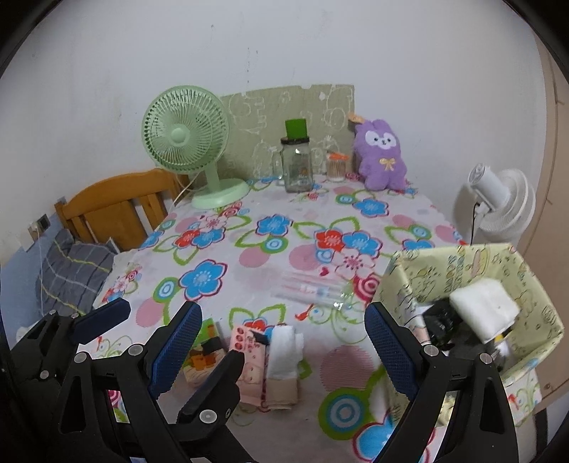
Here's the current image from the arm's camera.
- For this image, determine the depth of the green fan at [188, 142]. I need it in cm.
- 40.3 centimeters
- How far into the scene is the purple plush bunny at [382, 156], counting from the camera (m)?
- 0.489 meters
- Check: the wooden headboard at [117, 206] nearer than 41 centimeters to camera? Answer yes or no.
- No
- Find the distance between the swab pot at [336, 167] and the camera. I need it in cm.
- 56.2 centimeters
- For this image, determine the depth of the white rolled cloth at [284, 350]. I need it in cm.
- 21.4 centimeters
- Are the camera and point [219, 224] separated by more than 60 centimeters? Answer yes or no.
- No
